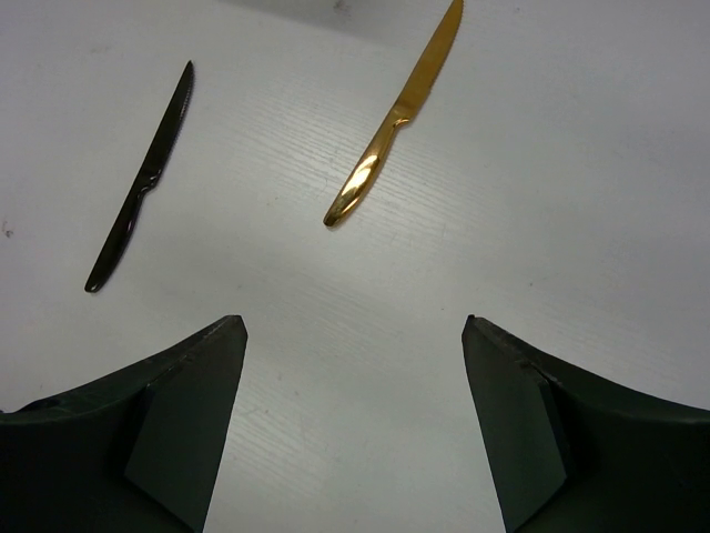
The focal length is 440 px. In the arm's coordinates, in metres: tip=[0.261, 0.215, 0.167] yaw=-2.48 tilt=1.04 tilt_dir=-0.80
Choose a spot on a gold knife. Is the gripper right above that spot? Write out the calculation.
Gold knife: at (415, 93)
Going straight down, the gripper lands at: (397, 334)
Offset right in the picture ≈ 0.018 m
Offset up in the picture ≈ 0.183 m
Picture right, in the arm's axes = (cos(yaw), sin(yaw)) = (cos(-2.48), sin(-2.48)) = (-0.789, -0.614)
Picture up, in the arm's axes = (-sin(yaw), cos(yaw)) = (0.614, -0.789)
Move = offset right × picture right + offset up × picture up = 0.018 × (-0.789, -0.614) + 0.183 × (0.614, -0.789) = (0.098, -0.155) m
Goal = tip + move = (0.261, 0.215) + (0.098, -0.155) = (0.359, 0.060) m
Distance to move = √(0.098² + (-0.155)²) = 0.183 m
Lined up (within 0.02 m)? 0.183 ≥ 0.02, so no
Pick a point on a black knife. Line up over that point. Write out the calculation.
Black knife: at (161, 147)
Going straight down, the gripper lands at: (397, 334)
Offset right in the picture ≈ -0.197 m
Offset up in the picture ≈ 0.157 m
Picture right, in the arm's axes = (cos(yaw), sin(yaw)) = (cos(-2.48), sin(-2.48)) = (-0.789, -0.614)
Picture up, in the arm's axes = (-sin(yaw), cos(yaw)) = (0.614, -0.789)
Move = offset right × picture right + offset up × picture up = -0.197 × (-0.789, -0.614) + 0.157 × (0.614, -0.789) = (0.252, -0.003) m
Goal = tip + move = (0.261, 0.215) + (0.252, -0.003) = (0.513, 0.212) m
Distance to move = √(0.252² + (-0.003)²) = 0.252 m
Lined up before the move (within 0.02 m)? 0.252 ≥ 0.02, so no
